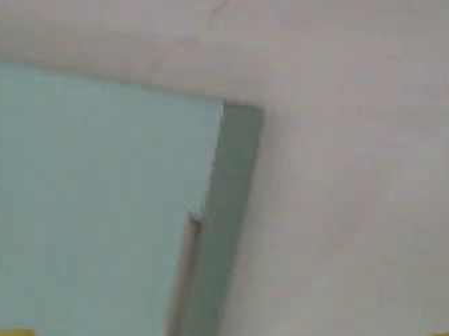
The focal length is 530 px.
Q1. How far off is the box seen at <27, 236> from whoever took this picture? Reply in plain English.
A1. 218 mm.

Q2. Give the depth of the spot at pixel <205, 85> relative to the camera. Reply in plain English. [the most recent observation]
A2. Roughly 214 mm.

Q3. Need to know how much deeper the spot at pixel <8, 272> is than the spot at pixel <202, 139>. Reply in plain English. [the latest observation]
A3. The spot at pixel <8, 272> is 40 mm farther back.

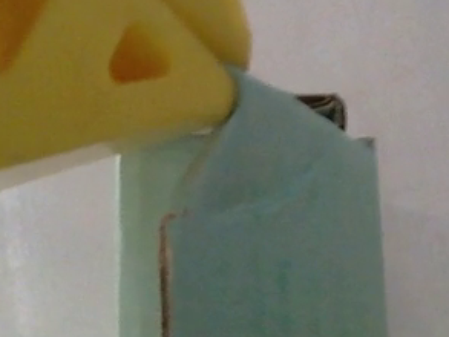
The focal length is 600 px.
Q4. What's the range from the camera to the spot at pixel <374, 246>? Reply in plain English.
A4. The depth is 70 mm.

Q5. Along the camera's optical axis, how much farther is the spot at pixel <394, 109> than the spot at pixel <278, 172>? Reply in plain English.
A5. Estimated 141 mm.

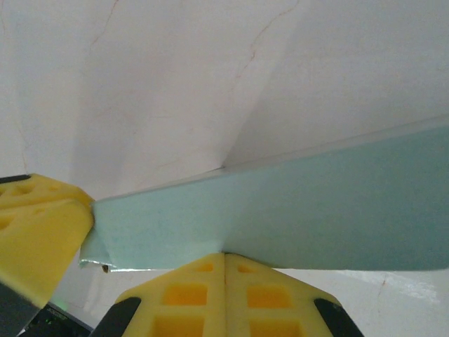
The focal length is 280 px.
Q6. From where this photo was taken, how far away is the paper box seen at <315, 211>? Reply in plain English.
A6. Depth: 74 mm.

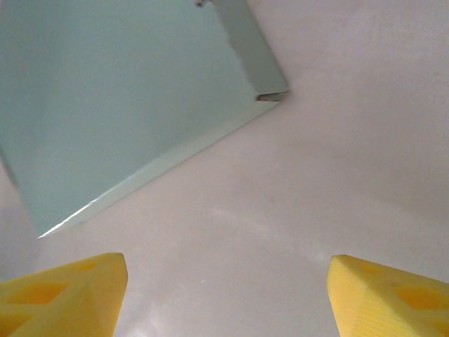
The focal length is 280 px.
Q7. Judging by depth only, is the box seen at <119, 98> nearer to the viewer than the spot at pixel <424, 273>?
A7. Nope

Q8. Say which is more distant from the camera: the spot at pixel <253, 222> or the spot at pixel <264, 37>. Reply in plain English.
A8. The spot at pixel <253, 222> is the farther one.

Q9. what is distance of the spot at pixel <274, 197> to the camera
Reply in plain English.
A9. The camera is 138 mm from the spot at pixel <274, 197>.

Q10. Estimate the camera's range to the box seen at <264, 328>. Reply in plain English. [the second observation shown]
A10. Looks like 59 mm.

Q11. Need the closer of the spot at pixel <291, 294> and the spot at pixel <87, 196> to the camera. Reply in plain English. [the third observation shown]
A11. the spot at pixel <291, 294>

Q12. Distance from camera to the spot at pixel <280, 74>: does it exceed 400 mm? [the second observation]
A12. Nope

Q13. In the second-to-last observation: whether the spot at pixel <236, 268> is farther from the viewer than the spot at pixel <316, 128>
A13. Nope

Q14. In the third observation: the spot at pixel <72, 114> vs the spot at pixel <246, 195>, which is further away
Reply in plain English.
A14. Probably the spot at pixel <72, 114>.

